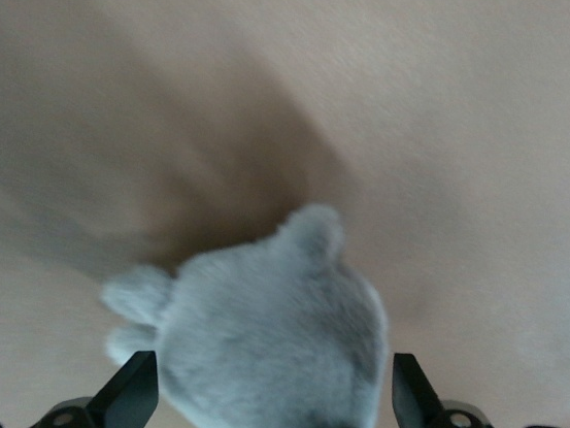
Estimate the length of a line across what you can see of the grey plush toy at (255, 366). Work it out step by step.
Real size ~ 8.4 cm
Edge pixels: (166, 399), (387, 318)
Apparent size = sqrt((387 - 166)**2 + (399 - 318)**2) = 235 px
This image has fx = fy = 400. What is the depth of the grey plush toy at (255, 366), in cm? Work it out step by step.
Depth = focal length * real size / apparent size = 400 * 8.4 / 235 = 14.3 cm
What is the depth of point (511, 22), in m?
0.131
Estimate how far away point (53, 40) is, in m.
0.114
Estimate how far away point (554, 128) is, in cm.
15.6
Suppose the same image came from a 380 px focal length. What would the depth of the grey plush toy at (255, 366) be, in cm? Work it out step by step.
Depth = focal length * real size / apparent size = 380 * 8.4 / 235 = 13.6 cm
